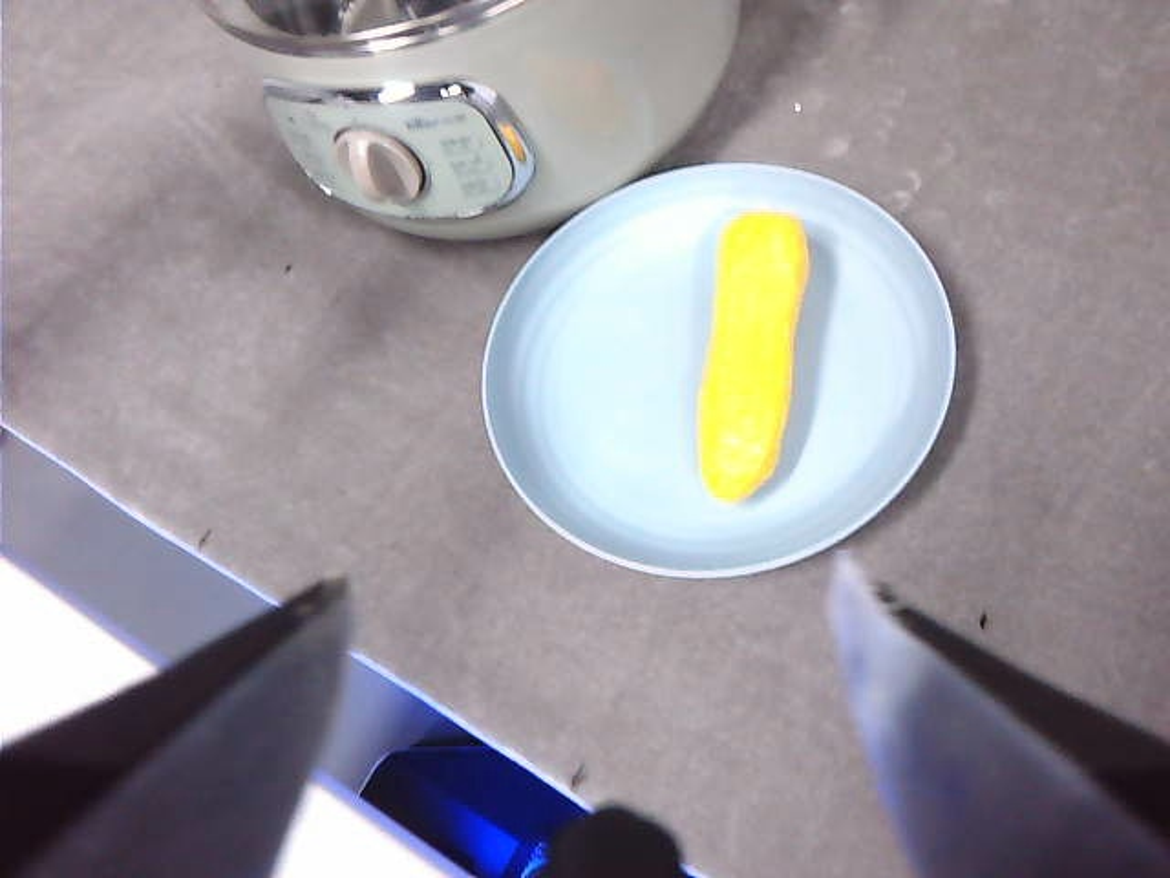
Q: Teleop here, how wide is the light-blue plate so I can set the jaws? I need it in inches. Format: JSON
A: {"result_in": 7.9}
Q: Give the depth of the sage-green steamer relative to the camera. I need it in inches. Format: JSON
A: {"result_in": 13.9}
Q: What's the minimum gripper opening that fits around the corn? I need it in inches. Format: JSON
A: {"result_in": 1.4}
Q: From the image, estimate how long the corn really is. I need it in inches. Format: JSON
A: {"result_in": 4.9}
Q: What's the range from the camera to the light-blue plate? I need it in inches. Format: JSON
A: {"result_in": 14.9}
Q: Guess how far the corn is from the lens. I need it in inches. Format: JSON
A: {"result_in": 13.1}
